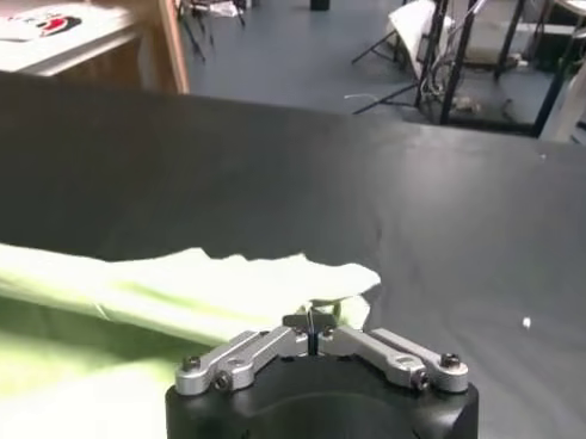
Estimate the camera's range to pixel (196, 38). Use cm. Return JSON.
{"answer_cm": 373.5}
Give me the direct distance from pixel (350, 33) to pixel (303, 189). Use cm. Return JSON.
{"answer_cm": 400.5}
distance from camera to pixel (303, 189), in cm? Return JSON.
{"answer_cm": 42.6}
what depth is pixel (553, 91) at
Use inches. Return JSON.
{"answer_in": 76.9}
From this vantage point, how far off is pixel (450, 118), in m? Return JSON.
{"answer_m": 2.314}
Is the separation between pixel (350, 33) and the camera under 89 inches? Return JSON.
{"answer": false}
